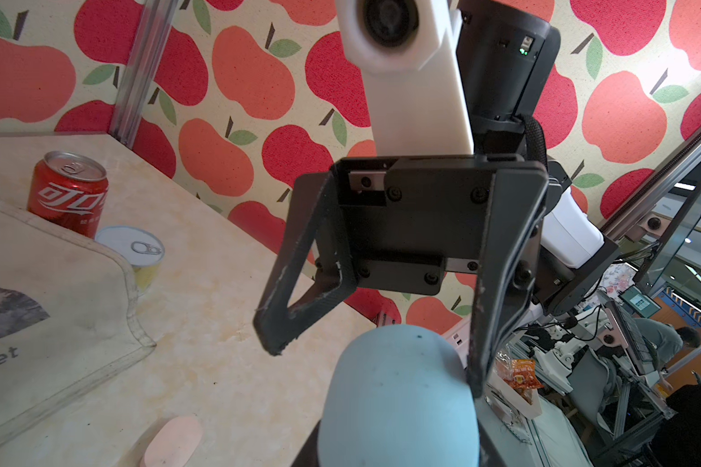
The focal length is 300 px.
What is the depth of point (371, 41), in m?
0.098
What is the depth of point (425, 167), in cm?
12.9
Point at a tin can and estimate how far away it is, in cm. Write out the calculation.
Location: (67, 183)
Opposite edges: (59, 224), (77, 154)
Span in the image = √((77 - 59)² + (224 - 154)²) = 72 px
Real span ≈ 8.6 cm
Distance from the camera = focal length · real span / span in the image = 300 · 8.6 / 72 = 35.8 cm
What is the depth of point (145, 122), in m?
0.705
